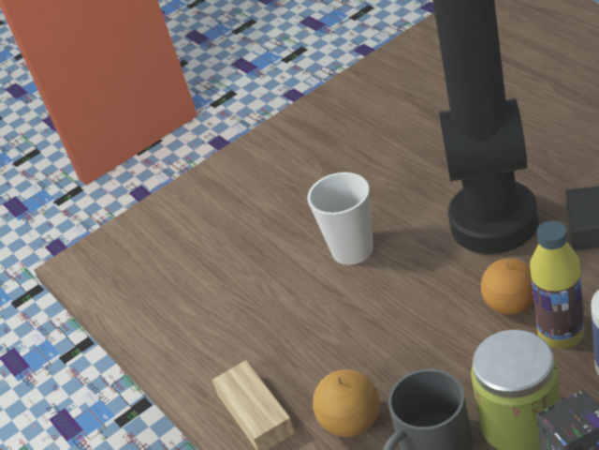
> Estimate the distance between the camera and the cup at (347, 225). Measure in feet. Answer in JSON.
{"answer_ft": 4.5}
> Work out how far the bottle at (557, 288) is from the camera's viewpoint. Measure in feet. Answer in JSON.
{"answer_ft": 3.9}
> How far from the camera would you say the jar at (514, 387) is? Measure in feet. Answer in JSON.
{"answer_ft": 3.6}
> Guess how far the block at (253, 406) is from the lens. Measure in feet. Answer in JSON.
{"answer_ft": 4.1}
> what depth is point (485, 13) at
Measure in feet. Answer in JSON.
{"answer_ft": 3.9}
> Could you tell me how far apart the bottle at (557, 288) and point (594, 202) really are? Measure in feet. Answer in JSON.
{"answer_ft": 0.7}
> What's the depth of point (594, 202) in this frame? Measure in feet. Answer in JSON.
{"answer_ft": 4.5}
